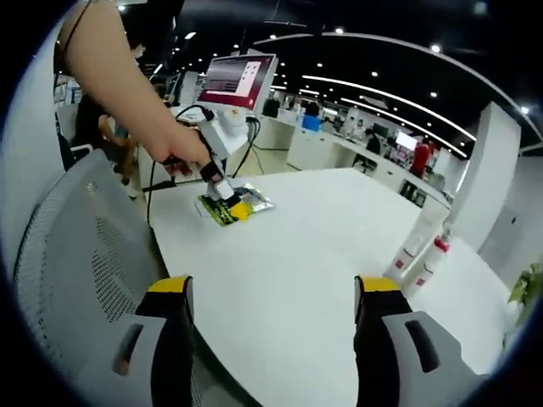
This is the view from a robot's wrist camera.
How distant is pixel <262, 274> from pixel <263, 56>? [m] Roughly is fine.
0.66 meters
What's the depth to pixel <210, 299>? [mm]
202 millimeters
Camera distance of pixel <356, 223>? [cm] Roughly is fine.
49 centimeters
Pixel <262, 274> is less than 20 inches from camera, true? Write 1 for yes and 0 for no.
1
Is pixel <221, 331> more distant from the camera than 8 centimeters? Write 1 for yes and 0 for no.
1
